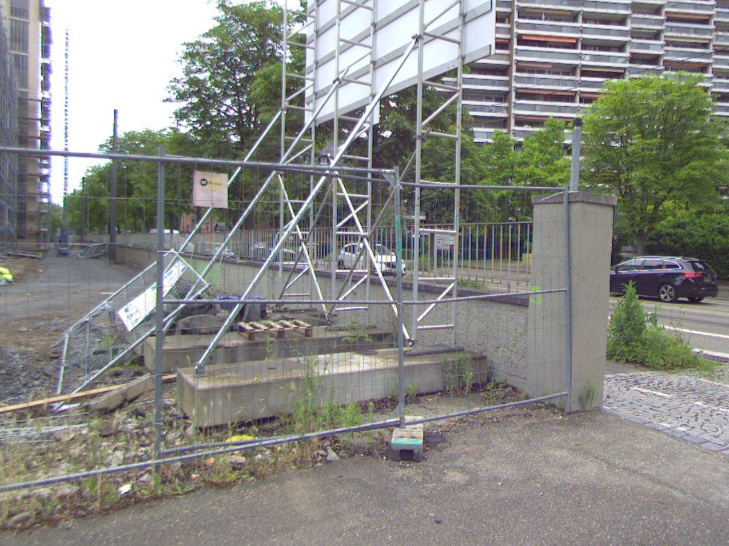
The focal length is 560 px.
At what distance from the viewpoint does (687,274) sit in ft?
56.2

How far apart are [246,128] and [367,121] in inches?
905

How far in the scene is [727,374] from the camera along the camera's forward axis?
7205 millimetres

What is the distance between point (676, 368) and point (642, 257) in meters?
26.8

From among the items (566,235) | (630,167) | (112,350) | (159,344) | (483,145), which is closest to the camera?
(566,235)

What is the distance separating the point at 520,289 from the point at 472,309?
635 millimetres

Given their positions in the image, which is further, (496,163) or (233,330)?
(496,163)

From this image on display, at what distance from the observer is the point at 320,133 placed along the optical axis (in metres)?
18.6

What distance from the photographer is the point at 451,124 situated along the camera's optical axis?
6.06 meters

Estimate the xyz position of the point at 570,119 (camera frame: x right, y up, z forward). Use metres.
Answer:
(2.02, 1.44, 5.32)

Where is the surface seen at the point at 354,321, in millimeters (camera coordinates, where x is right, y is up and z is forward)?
(-119, -645, 7820)

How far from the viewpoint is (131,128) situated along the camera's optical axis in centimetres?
5455

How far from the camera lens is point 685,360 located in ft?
26.4

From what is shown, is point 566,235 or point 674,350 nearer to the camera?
point 566,235

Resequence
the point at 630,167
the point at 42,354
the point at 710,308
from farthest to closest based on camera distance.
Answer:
the point at 630,167 > the point at 710,308 > the point at 42,354

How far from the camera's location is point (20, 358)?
6494mm

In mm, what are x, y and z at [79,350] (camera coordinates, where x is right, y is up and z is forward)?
(-3352, -882, 6961)

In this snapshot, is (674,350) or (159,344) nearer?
(159,344)

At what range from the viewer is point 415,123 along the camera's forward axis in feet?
18.9

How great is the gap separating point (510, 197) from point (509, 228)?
46.4 meters

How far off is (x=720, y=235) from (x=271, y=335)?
29.0m

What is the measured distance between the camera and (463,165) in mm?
39588

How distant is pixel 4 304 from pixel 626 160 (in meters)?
24.6
